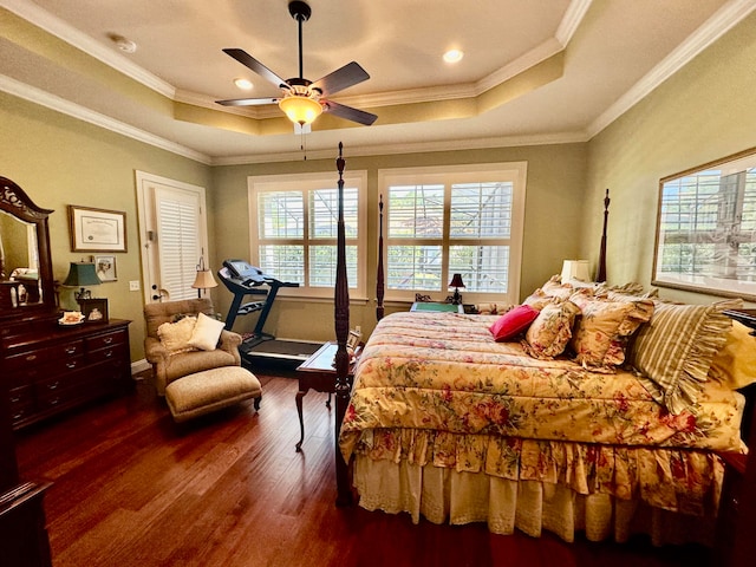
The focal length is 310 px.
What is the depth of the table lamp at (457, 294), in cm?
374.8
